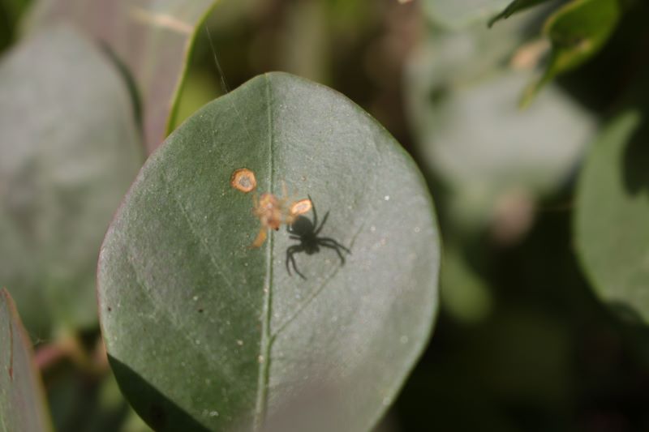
Operator: width of the green leaf at x=244, y=295 in centimeters? Return JSON.
Robot: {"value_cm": 4.9}
Operator: From the camera, how far is the green leaf at x=244, y=295 in centimeters? Return JSON.
Robot: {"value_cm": 18.3}
